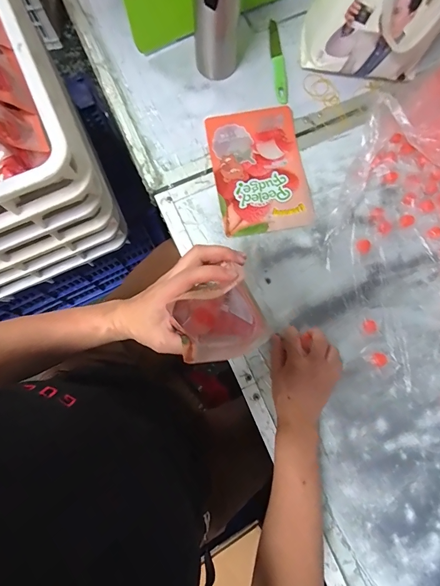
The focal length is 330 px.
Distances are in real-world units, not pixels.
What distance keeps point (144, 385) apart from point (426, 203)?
564mm

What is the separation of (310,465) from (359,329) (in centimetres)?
21.6

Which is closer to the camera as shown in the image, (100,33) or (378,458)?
(378,458)

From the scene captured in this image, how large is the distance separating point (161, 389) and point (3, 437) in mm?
221

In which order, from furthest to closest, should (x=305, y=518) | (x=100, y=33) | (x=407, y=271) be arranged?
(x=100, y=33)
(x=407, y=271)
(x=305, y=518)

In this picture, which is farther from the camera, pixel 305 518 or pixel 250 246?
pixel 250 246

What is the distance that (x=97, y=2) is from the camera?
0.637 metres

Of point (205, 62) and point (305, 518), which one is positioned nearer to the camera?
point (305, 518)

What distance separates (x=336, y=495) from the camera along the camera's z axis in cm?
47.6

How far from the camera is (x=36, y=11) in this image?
1.185 meters

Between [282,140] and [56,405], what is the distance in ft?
1.861

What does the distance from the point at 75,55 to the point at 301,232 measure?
1.335 meters

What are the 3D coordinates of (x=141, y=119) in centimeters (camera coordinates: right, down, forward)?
(-14.4, -31.9, 60.9)

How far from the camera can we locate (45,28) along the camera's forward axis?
1241 millimetres

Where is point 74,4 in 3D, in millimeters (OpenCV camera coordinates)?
(-282, -561, 644)

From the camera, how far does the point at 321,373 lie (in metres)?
0.470

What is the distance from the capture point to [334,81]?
62.3cm

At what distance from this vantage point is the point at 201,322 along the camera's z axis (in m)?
0.432

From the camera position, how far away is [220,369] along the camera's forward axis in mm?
1122

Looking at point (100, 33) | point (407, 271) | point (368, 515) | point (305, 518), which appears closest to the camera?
point (305, 518)

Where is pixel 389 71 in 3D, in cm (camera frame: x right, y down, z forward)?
(29.6, -38.7, 58.0)

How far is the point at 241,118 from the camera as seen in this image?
59.8cm

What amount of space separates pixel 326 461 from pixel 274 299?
0.825 feet
